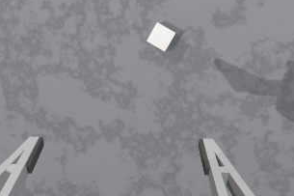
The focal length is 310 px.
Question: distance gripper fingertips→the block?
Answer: about 22.9cm

